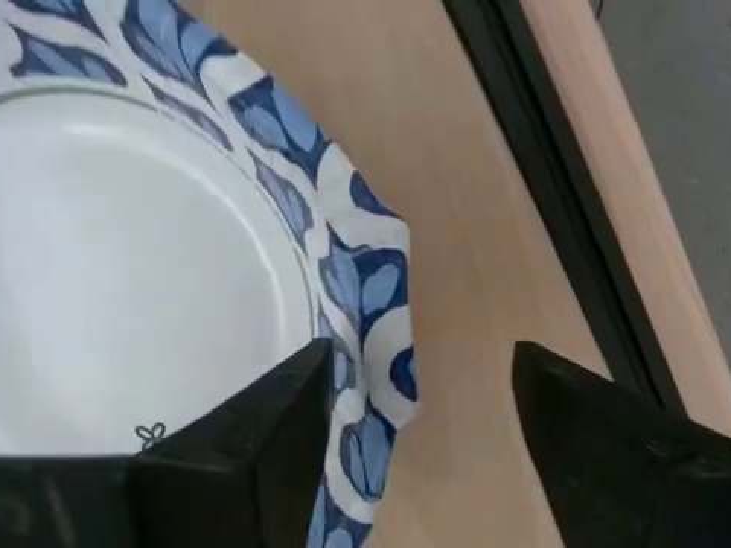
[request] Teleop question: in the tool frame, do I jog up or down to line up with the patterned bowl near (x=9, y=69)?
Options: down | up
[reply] up
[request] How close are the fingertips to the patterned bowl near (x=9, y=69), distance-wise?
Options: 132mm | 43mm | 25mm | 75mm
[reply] 132mm
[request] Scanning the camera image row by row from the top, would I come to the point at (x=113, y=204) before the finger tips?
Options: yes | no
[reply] yes
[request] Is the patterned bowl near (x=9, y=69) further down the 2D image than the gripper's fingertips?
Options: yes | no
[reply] no
